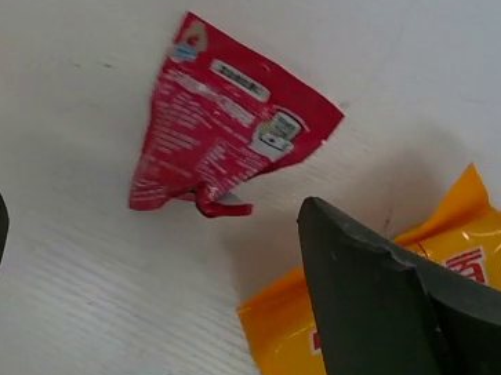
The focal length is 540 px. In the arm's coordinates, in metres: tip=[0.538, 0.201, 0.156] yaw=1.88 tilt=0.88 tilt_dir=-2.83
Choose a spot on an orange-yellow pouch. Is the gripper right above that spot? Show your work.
Orange-yellow pouch: at (296, 356)
Where the gripper would land: (162, 180)
Error right in the image ≈ 0.057 m
Error up in the image ≈ -0.071 m
Image right, in the arm's axes = (cos(yaw), sin(yaw)) = (cos(1.88), sin(1.88)) = (-0.304, 0.953)
Image up, in the arm's axes = (-sin(yaw), cos(yaw)) = (-0.953, -0.304)
Move = error right × image right + error up × image up = 0.057 × (-0.304, 0.953) + (-0.071) × (-0.953, -0.304) = (0.050, 0.076) m
Target = tip + move = (0.538, 0.201) + (0.050, 0.076) = (0.588, 0.277) m
Length of the move = √(0.050² + 0.076²) = 0.091 m
Lined up (within 0.02 m)? 0.091 ≥ 0.02, so no
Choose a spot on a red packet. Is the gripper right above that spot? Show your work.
Red packet: at (224, 127)
Where the gripper would land: (162, 180)
Error right in the image ≈ 0.029 m
Error up in the image ≈ 0.025 m
Image right, in the arm's axes = (cos(yaw), sin(yaw)) = (cos(1.88), sin(1.88)) = (-0.304, 0.953)
Image up, in the arm's axes = (-sin(yaw), cos(yaw)) = (-0.953, -0.304)
Move = error right × image right + error up × image up = 0.029 × (-0.304, 0.953) + 0.025 × (-0.953, -0.304) = (-0.033, 0.020) m
Target = tip + move = (0.538, 0.201) + (-0.033, 0.020) = (0.505, 0.221) m
Length of the move = √((-0.033)² + 0.020²) = 0.039 m
Lined up (within 0.02 m)? 0.039 ≥ 0.02, so no
